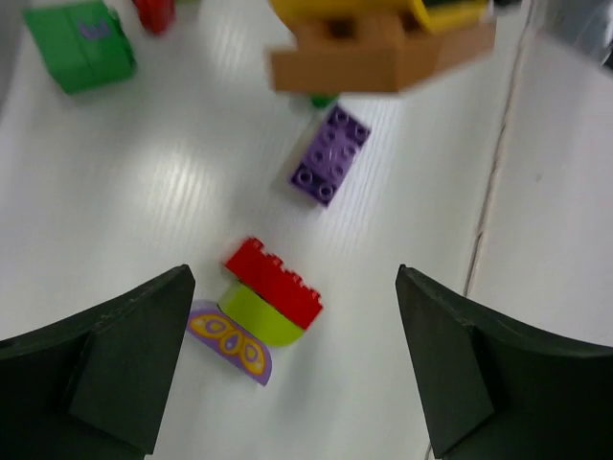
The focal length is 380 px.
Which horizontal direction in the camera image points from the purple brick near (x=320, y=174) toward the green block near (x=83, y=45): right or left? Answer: left
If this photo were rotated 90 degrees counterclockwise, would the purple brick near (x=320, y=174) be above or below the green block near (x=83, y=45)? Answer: above
